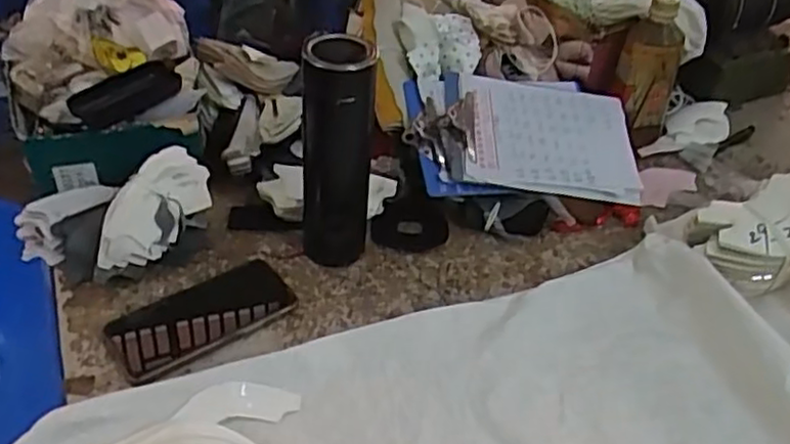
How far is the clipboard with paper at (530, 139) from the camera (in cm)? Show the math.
Endpoints: (447, 150), (640, 178)
Real size ≈ 22.2 cm
Size in the image = √((640 − 447)² + (178 − 150)²) = 195 px
Focal length ≈ 710 px
Distance from the camera = focal length × real size / size in the image = 710 × 22.2 / 195 = 80.8 cm
